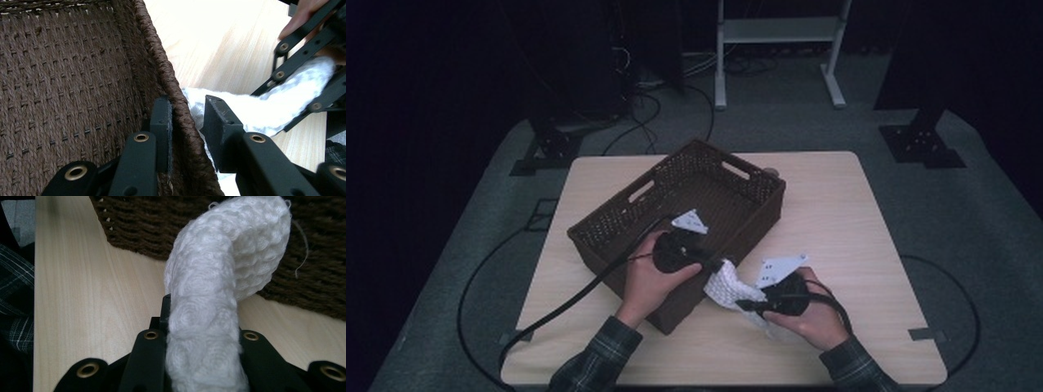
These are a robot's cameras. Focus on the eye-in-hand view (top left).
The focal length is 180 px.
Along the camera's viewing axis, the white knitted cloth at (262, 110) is 12 cm out.
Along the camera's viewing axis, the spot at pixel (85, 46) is 22 cm out.
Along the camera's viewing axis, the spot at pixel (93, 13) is 25 cm out.
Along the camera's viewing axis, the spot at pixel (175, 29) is 29 cm out.
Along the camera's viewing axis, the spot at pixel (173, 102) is 10 cm out.
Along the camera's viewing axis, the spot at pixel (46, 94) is 19 cm out.
